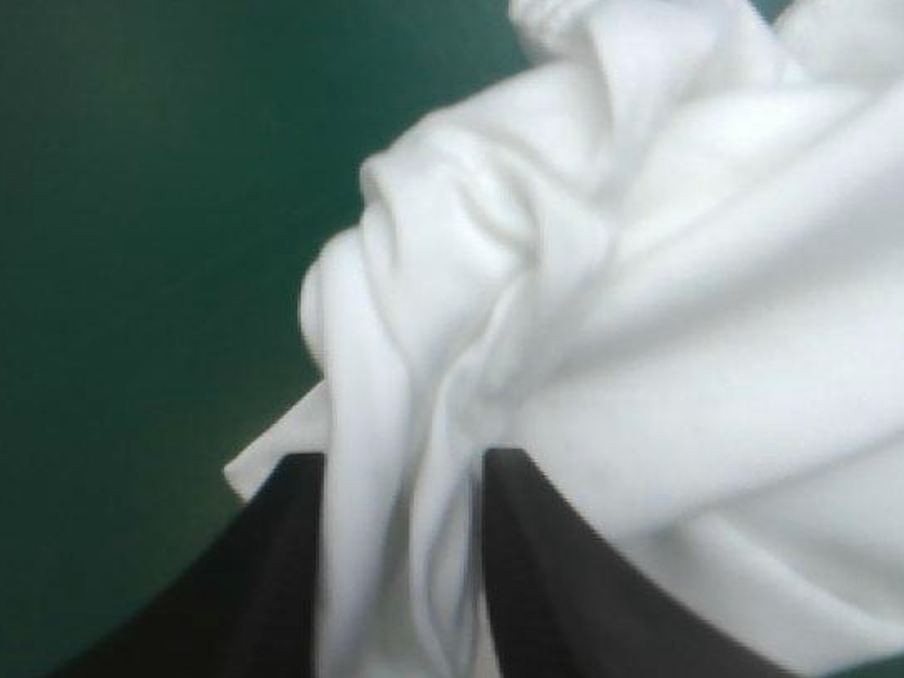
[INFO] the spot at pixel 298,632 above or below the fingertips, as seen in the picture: below
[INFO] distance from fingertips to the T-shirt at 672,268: 0.056 m
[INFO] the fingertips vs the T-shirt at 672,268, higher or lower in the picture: lower
